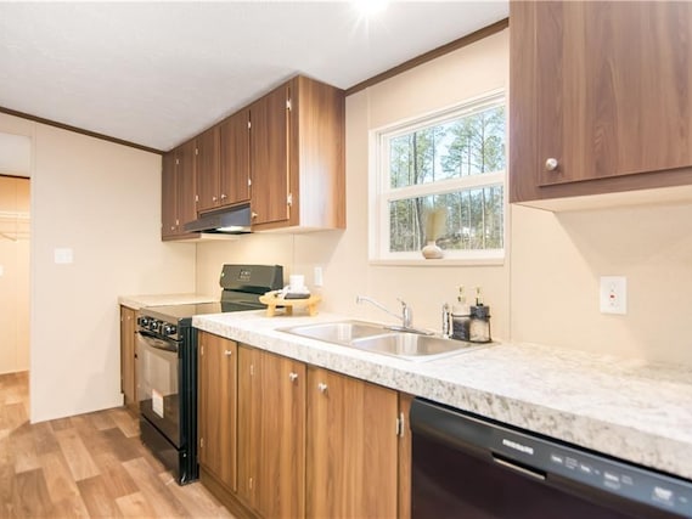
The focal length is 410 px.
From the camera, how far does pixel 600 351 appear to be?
1.39m

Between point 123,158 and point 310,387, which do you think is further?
point 123,158

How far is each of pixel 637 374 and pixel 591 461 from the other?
0.45 metres

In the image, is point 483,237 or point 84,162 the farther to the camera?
point 84,162

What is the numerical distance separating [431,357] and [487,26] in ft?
4.60

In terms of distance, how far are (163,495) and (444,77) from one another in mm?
2598

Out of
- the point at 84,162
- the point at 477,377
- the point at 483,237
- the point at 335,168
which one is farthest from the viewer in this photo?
the point at 84,162

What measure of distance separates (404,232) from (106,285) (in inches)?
110

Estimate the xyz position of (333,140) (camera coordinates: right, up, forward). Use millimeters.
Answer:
(-70, 694, 2375)

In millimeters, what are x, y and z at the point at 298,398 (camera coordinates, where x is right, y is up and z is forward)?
(-185, -543, 1599)

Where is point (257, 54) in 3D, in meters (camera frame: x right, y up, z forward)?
(-0.44, 1.02, 2.04)

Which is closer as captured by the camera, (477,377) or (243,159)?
(477,377)

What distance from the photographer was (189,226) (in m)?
3.24

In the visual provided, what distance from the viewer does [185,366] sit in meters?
2.31

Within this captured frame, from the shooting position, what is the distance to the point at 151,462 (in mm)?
2580

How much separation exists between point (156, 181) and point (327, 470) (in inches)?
130

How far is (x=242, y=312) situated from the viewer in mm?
2480

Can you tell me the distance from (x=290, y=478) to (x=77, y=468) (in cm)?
170

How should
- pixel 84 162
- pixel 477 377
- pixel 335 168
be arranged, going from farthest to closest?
pixel 84 162, pixel 335 168, pixel 477 377

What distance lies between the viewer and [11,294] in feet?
14.7

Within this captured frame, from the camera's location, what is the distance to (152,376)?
105 inches

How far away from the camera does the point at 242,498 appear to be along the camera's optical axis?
196cm

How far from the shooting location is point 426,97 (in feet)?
6.59
